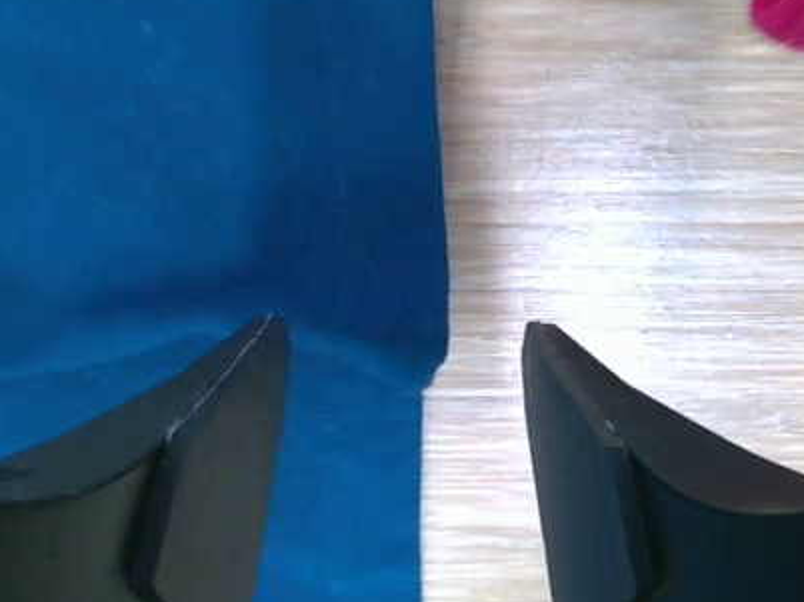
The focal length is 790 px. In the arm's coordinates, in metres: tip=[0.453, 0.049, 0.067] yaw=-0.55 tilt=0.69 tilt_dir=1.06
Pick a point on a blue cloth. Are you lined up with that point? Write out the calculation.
Blue cloth: at (81, 139)
Where the gripper would land if lowered vertically: (409, 283)
Offset right in the picture ≈ -0.080 m
Offset up in the picture ≈ 0.035 m
Picture right, in the arm's axes = (cos(yaw), sin(yaw)) = (cos(-0.55), sin(-0.55)) = (0.853, -0.523)
Picture up, in the arm's axes = (-sin(yaw), cos(yaw)) = (0.523, 0.853)
Move = offset right * picture right + offset up * picture up = -0.080 * (0.853, -0.523) + 0.035 * (0.523, 0.853) = (-0.050, 0.072) m
New position = tip + move = (0.453, 0.049) + (-0.050, 0.072) = (0.403, 0.121) m
Length of the move = sqrt((-0.050)^2 + 0.072^2) = 0.088 m
Lined up (within 0.02 m)? 0.088 >= 0.02, so no
